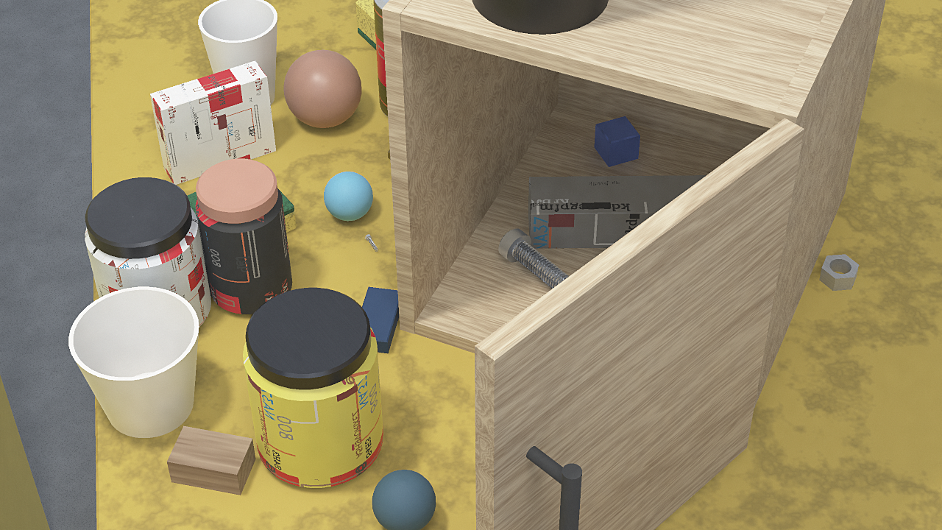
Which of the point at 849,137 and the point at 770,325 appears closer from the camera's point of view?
the point at 770,325

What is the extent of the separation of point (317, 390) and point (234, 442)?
0.342 ft

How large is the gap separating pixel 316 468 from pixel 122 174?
0.39m

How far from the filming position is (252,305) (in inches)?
47.36

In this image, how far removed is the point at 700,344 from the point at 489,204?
353 mm

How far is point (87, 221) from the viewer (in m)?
1.14

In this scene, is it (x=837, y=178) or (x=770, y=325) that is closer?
(x=770, y=325)

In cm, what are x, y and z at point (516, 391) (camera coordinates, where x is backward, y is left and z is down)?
(-82.2, -2.4, 6.6)

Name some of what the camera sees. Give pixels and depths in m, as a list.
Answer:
- block [617, 141]: 1.300 m
- bolt [530, 257]: 1.214 m

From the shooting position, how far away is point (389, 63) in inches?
40.45

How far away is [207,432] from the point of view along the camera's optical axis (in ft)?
3.62

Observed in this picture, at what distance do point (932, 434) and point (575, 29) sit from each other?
1.317ft

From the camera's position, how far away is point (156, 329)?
1.15m

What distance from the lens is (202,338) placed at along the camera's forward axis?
119.9cm

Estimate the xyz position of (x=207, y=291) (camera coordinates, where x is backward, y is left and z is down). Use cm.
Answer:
(-119.9, 19.9, 2.0)

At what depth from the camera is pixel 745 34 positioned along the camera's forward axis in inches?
38.51

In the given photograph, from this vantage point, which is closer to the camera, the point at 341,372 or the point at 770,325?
the point at 341,372

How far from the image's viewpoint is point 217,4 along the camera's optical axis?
1.36m
